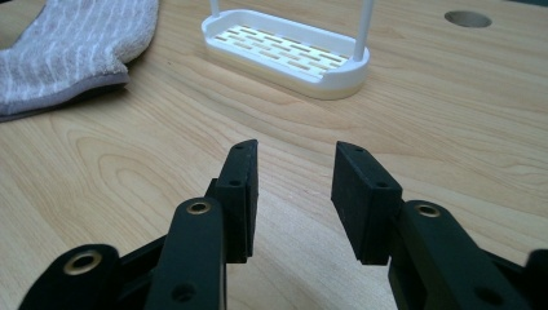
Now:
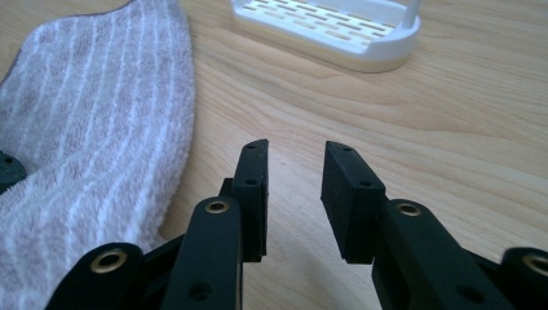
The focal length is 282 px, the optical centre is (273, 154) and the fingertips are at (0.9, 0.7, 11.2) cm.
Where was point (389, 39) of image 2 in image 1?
[342, 70]
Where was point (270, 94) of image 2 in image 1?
[234, 119]
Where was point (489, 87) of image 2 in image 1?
[430, 113]
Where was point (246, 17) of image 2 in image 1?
[216, 47]
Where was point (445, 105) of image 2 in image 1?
[390, 130]
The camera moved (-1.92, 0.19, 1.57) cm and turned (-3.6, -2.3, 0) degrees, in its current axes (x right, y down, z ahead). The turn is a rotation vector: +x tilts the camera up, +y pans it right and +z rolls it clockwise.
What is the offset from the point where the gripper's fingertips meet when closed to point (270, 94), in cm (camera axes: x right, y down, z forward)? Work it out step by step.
In image 1: (234, 119)
Lens distortion: small
With the camera's turn undone = (234, 119) rotated by (3.6, 2.3, 0) degrees = (245, 101)
Disparity in x = 245 - 270 = -25 px
Pixels from centre = 245 - 273 = -28 px
Depth = (focal length * move right - pixels from centre * move ahead) / disparity = (282 * (-1.92) - (-28) * 1.57) / (-25) = (-541.44 - (-43.96)) / (-25) = -497.48 / (-25) = 19.9 cm
Right of the camera = (x - centre x) * depth / focal length = (270 - 273) * 19.9 / 282 = -0.2 cm
Down from the camera = (y - centre y) * depth / focal length = (94 - 154) * 19.9 / 282 = -4.2 cm
Offset = (right, down, depth) - fingertips = (-0.2, -4.2, 19.9) - (0.9, 0.7, 11.2) = (-1.1, -4.9, 8.7) cm
Between the fingers? no
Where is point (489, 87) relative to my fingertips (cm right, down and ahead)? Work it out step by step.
In image 1: (430, 113)
Lens distortion: small
With the camera's turn undone = (430, 113) rotated by (3.6, 2.3, 0) degrees = (447, 94)
Disparity in x = 447 - 489 = -42 px
Pixels from centre = 447 - 273 = 174 px
Depth = (focal length * move right - pixels from centre * move ahead) / disparity = (282 * (-1.92) - 174 * 1.57) / (-42) = (-541.44 - 273.18) / (-42) = -814.62 / (-42) = 19.4 cm
Right of the camera ≈ 15.0 cm
Down from the camera ≈ -4.7 cm
Offset = (right, down, depth) - fingertips = (15.0, -4.7, 19.4) - (0.9, 0.7, 11.2) = (14.1, -5.4, 8.2) cm
Between the fingers? no
